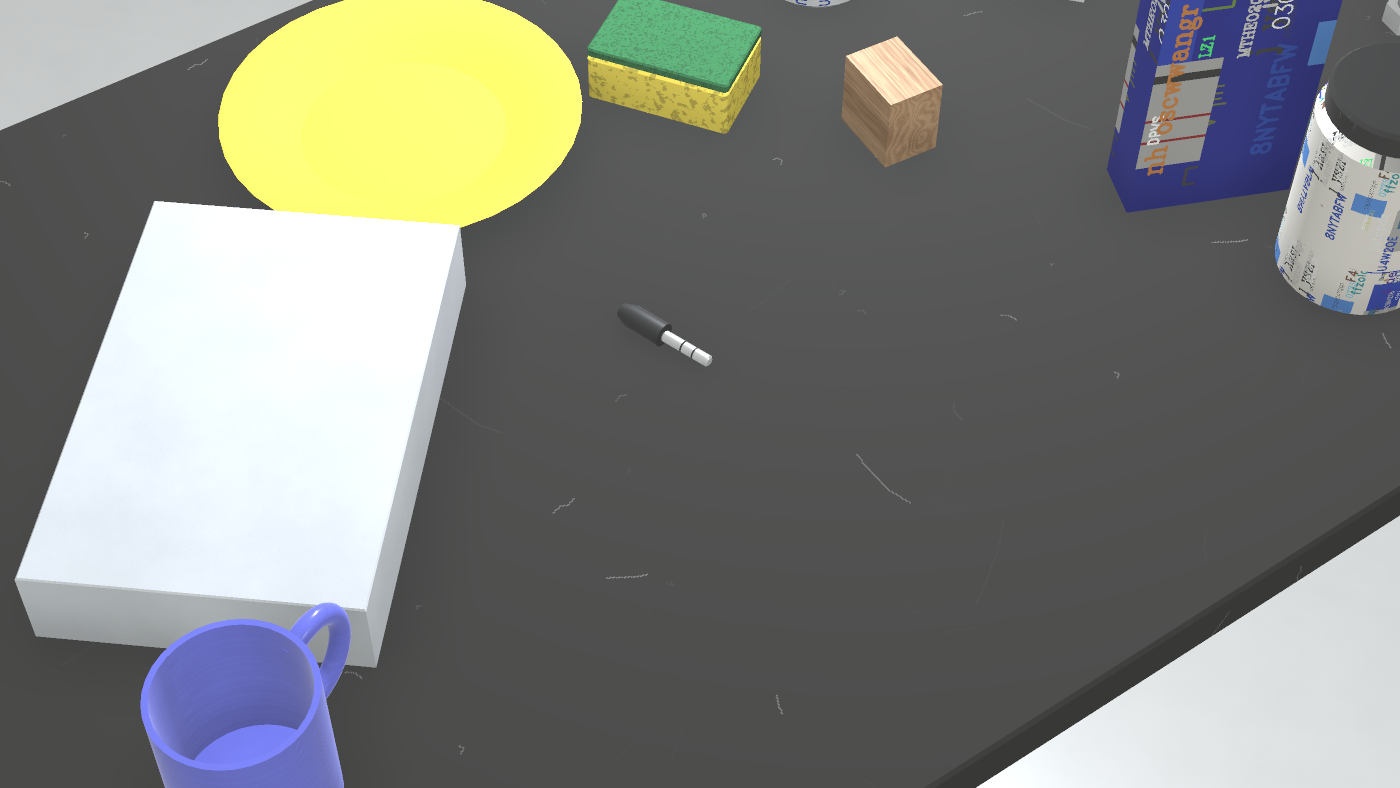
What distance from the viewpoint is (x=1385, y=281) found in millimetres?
1183

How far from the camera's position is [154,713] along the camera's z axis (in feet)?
3.16

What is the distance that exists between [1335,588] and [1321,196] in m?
0.96

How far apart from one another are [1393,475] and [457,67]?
570 mm

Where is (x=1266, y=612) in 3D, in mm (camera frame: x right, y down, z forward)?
(504, 194, 2030)

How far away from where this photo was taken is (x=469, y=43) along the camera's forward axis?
1331mm

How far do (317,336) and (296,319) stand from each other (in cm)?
1.6

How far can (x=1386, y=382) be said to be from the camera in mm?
1180

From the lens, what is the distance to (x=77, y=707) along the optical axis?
1.05 meters

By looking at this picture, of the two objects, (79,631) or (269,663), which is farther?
(79,631)

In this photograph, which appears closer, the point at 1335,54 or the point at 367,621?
the point at 367,621

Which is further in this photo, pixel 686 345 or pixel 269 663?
pixel 686 345

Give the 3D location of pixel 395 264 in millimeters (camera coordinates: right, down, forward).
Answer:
(-155, -66, 1166)

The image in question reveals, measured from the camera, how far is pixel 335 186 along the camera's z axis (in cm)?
126.3

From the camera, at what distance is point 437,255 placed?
1170mm

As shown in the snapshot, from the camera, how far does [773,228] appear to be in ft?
4.10

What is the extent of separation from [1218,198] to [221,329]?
54.6cm
